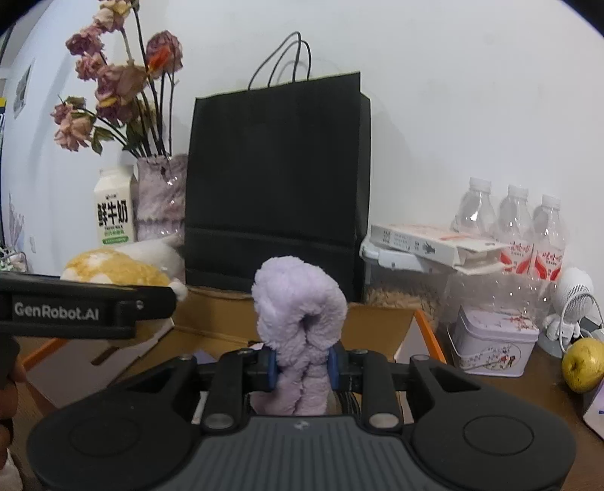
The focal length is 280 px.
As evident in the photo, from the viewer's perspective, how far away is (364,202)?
0.315 m

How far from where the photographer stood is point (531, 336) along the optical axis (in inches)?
9.49

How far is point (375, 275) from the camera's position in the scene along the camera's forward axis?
12.69 inches

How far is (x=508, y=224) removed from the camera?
316 mm

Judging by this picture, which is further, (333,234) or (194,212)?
(194,212)

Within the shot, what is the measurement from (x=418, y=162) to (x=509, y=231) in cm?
16.8

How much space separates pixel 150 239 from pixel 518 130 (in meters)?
0.590

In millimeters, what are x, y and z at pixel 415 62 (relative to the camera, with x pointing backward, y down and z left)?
(-307, -314, -169)

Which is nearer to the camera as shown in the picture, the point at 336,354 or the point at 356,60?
the point at 336,354

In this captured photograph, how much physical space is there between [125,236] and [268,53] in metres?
0.400

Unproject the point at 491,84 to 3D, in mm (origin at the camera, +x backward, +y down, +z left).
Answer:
(-275, -281, -282)

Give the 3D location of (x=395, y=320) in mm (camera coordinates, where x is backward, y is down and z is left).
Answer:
(-291, 53, -100)

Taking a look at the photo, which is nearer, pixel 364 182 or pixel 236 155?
pixel 364 182

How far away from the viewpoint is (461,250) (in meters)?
0.235

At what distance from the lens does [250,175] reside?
1.101ft

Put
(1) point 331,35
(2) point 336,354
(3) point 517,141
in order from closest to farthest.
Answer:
1. (2) point 336,354
2. (3) point 517,141
3. (1) point 331,35

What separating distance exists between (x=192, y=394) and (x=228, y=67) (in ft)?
1.761

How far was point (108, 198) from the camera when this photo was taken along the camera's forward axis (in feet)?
1.231

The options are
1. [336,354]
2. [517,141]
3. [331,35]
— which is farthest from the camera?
[331,35]

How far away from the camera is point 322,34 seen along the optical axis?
334mm

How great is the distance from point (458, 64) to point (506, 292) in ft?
1.134

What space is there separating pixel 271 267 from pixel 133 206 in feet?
1.338

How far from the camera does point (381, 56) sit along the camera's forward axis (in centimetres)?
32.1
